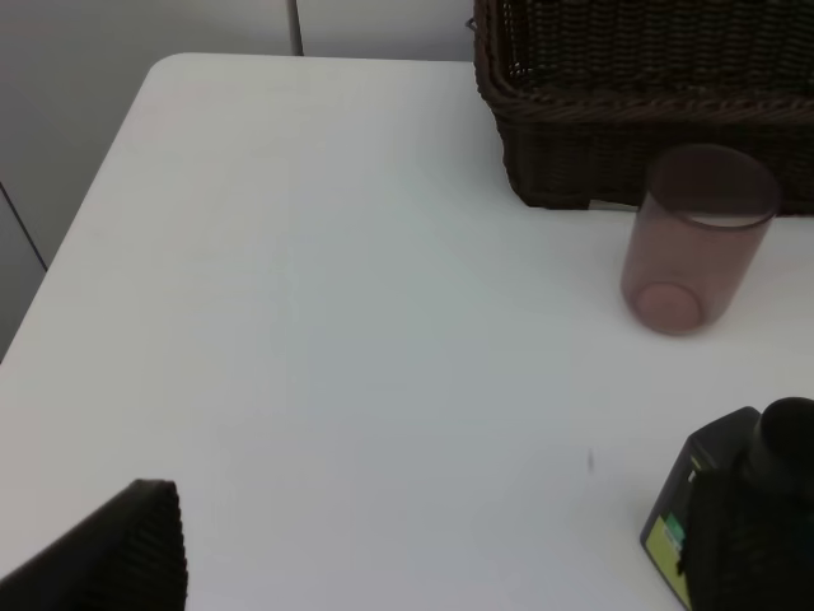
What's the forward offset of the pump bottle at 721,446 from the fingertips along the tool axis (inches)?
6
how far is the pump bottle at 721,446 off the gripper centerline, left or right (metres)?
right: 0.12
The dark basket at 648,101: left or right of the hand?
right
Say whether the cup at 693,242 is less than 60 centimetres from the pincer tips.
yes
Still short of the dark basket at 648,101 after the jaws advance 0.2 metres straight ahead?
yes
